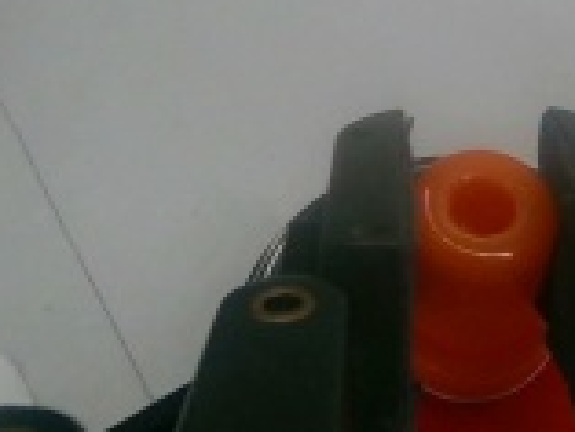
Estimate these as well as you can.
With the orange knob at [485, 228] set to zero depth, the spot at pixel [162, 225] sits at 2.3 in.
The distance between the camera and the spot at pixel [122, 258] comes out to 5.8 in.
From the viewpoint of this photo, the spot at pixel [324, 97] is 6.4 in away.
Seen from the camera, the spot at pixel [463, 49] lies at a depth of 6.5 in.
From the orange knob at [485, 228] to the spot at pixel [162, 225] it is 2.9 in.
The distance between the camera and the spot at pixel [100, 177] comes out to 6.3 in.
